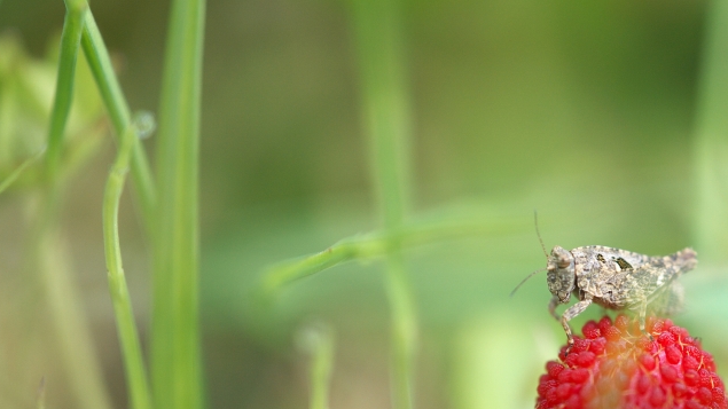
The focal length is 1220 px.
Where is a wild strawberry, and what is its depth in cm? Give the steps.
Pixel: (633, 402)
Endpoints: (537, 400), (727, 404)
Span in the image = √((727 - 537)² + (404 - 400)²) = 190 px
Real span ≈ 1.2 cm
Depth = focal length × real span / span in the image = 1220 × 1.2 / 190 = 7.7 cm
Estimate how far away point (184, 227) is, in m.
0.086
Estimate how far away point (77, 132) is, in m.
0.097
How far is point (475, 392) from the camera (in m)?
0.111
